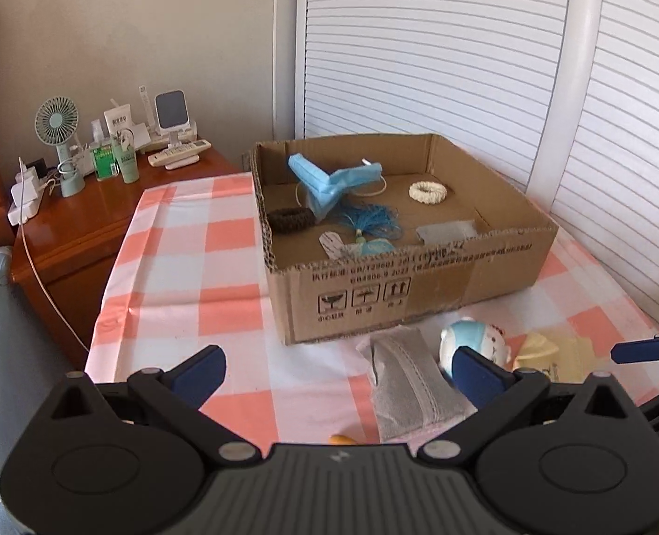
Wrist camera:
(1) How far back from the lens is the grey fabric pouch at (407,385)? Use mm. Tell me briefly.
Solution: The distance between the lens and the grey fabric pouch at (407,385) is 212 millimetres.
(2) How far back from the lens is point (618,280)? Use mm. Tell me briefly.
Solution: The distance between the lens and point (618,280) is 397 millimetres.
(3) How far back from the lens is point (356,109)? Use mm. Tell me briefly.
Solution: The distance between the lens and point (356,109) is 804 millimetres.
